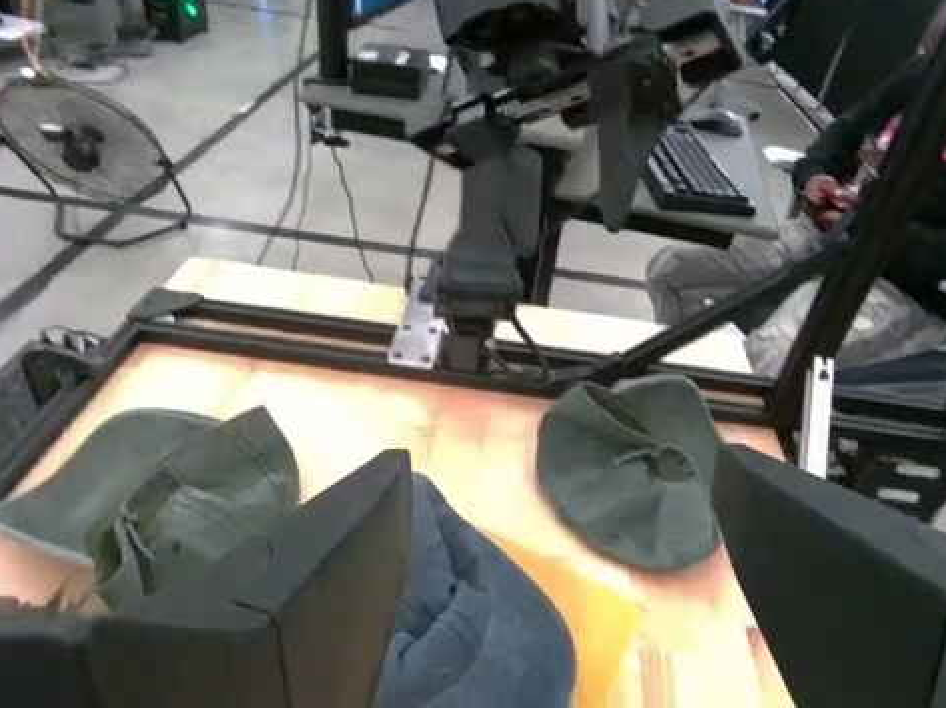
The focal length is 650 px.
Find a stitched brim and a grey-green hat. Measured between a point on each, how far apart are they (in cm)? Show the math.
Stitched brim: at (44, 519), depth ≈ 50.4 cm
Grey-green hat: at (631, 439), depth ≈ 63.3 cm
Gap in the image plane ≈ 49.0 cm
Depth gap = 63.3 - 50.4 = 12.9 cm
Distance = √(gap in the image plane² + depth gap²) = √(49.0² + 12.9²) = 50.7 cm
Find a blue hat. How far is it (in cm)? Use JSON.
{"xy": [479, 655], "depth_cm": 40.7}
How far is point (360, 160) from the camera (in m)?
3.333
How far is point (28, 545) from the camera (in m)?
0.465
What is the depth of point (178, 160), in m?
3.112
